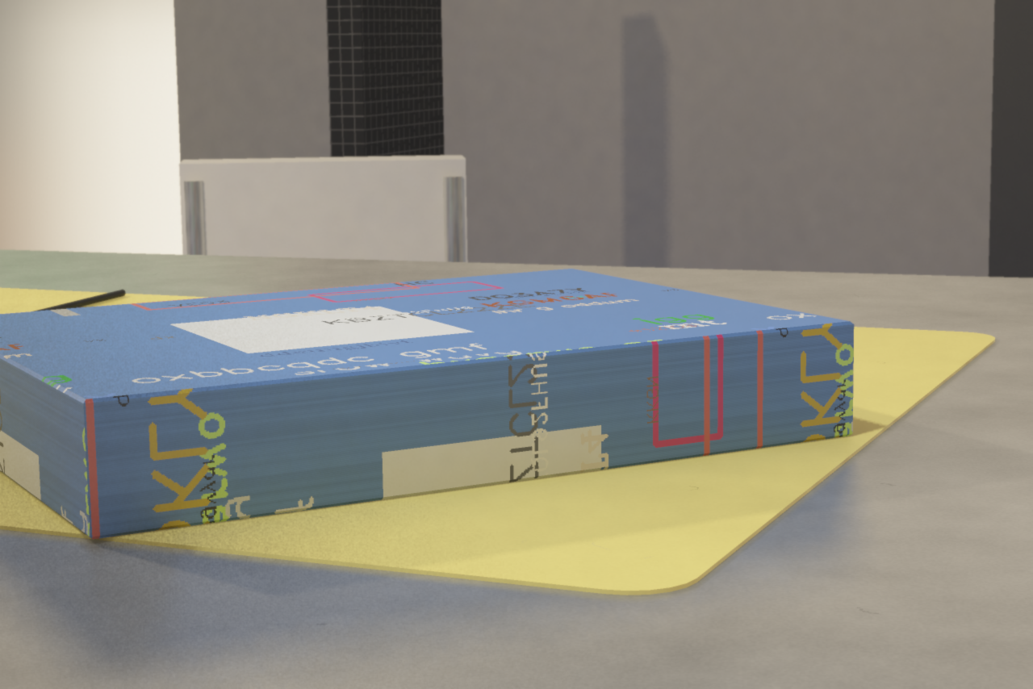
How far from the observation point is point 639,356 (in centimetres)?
50.0

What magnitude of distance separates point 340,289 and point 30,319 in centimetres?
10.2

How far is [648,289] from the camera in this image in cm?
60.6

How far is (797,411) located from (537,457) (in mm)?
80

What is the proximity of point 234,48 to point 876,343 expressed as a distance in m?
5.546

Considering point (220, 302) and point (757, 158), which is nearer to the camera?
point (220, 302)

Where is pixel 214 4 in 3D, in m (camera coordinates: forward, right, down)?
(6.115, -0.946, -1.064)

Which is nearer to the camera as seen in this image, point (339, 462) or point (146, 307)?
point (339, 462)

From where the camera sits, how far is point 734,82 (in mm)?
4764

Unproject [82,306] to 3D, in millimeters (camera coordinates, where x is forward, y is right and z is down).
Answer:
(827, -184, -16)

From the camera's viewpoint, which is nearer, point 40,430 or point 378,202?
point 40,430

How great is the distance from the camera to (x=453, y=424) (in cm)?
47.6

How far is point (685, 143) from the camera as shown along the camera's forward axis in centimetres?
489.2

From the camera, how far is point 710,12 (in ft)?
15.712

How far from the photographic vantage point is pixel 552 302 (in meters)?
0.578

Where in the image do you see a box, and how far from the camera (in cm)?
[396, 392], 46.8 cm

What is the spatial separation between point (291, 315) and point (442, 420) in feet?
0.327

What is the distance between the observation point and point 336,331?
528mm
